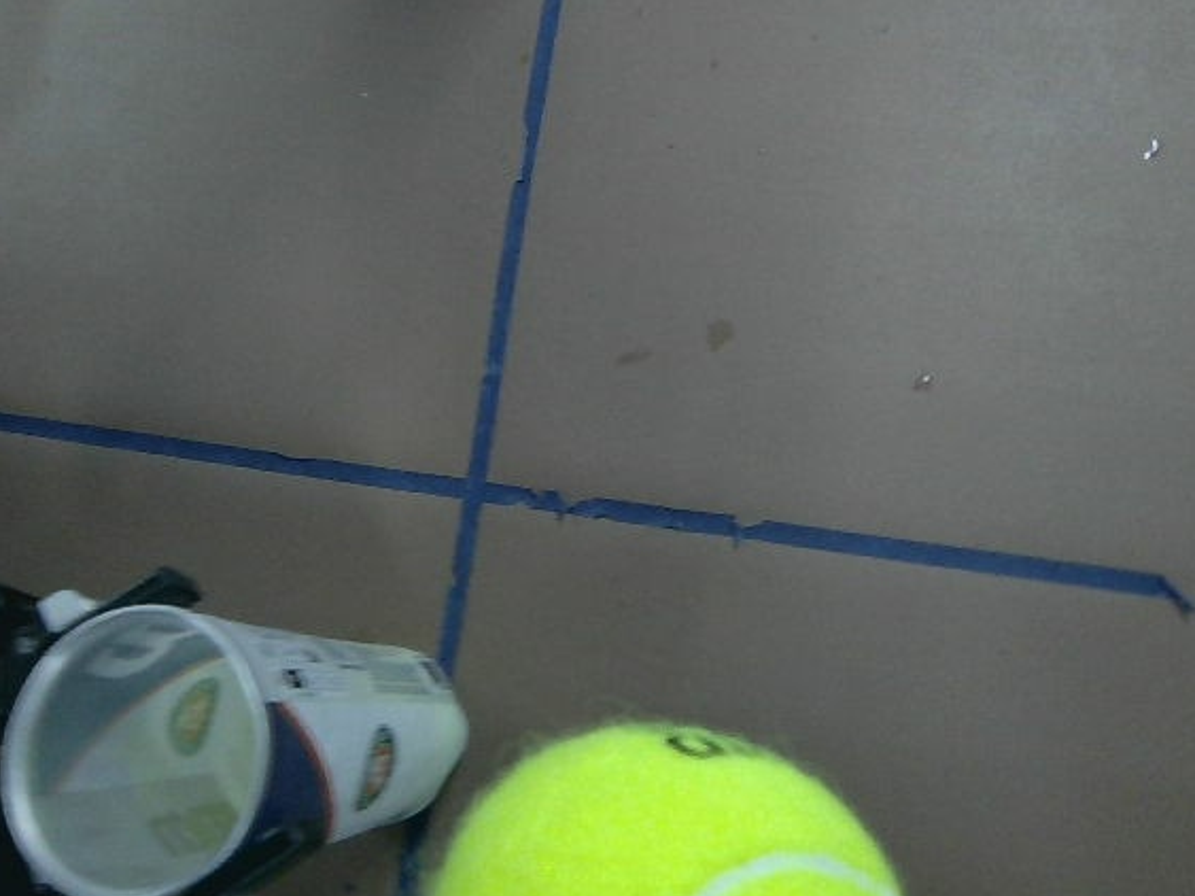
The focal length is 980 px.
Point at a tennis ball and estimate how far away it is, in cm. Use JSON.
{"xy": [629, 824], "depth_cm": 11.4}
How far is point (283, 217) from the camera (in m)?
0.528
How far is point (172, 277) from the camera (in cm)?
53.3
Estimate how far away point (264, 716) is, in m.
0.278
